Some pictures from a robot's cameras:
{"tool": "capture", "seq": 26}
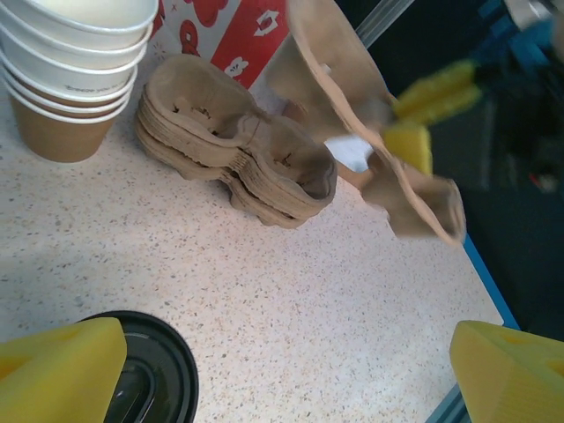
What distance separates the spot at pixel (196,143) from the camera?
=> 30.5 cm.
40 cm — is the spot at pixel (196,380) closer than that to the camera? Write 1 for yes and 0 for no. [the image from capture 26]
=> 1
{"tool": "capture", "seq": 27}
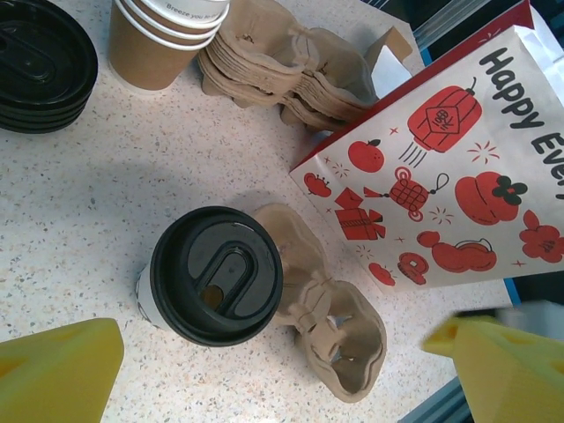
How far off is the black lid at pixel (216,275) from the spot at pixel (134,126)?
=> 20.3 cm.
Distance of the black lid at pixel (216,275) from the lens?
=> 20.5 cm.
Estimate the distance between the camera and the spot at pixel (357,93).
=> 42.9 cm.
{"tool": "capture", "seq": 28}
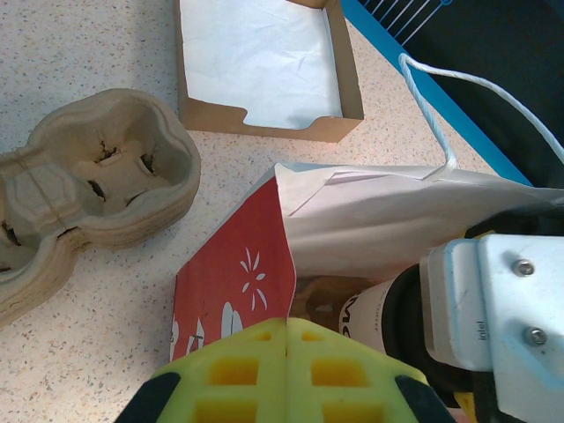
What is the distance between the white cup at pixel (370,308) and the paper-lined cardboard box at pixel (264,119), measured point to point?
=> 25.3 cm.
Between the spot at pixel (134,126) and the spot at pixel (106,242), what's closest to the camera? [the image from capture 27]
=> The spot at pixel (106,242).
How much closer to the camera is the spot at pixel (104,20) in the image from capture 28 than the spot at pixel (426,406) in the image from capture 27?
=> 6.8 cm.
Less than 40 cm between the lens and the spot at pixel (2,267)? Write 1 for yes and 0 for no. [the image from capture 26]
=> 1
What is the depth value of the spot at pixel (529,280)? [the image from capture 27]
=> 70.0 cm.
